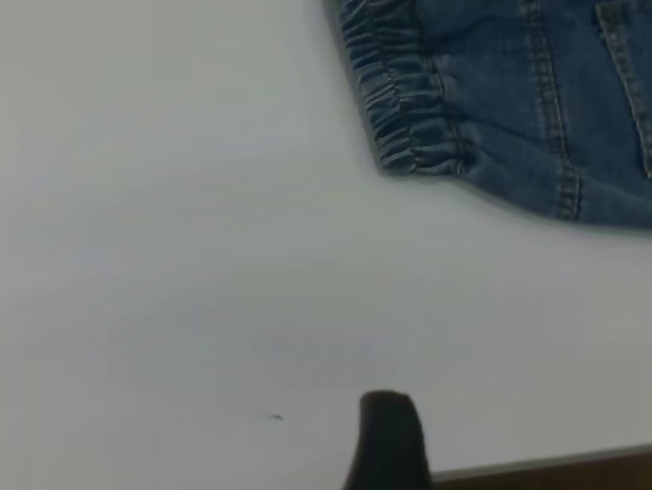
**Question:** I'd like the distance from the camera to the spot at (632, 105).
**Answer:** 45.8 cm

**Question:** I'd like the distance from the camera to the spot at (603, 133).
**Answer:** 45.1 cm

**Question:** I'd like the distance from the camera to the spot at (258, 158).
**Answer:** 46.9 cm

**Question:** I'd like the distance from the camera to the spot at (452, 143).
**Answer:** 43.5 cm

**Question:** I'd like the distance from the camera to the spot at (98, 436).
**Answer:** 39.2 cm

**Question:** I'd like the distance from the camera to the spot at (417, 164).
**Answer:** 43.7 cm

